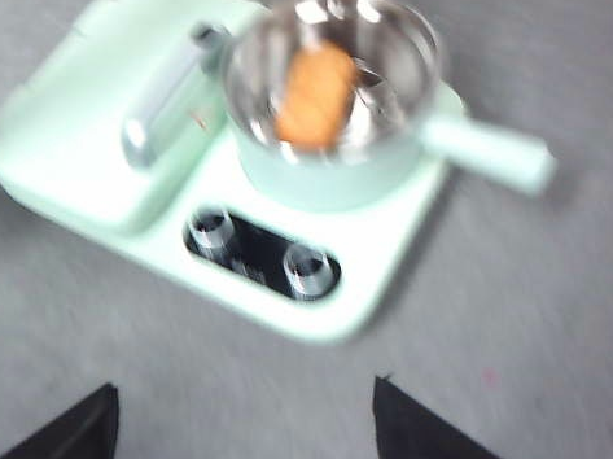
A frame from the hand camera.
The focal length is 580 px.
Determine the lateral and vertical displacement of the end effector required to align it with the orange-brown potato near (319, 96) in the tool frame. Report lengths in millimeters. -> right by 54 / up by 31
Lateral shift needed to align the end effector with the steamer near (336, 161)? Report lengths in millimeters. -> right by 63
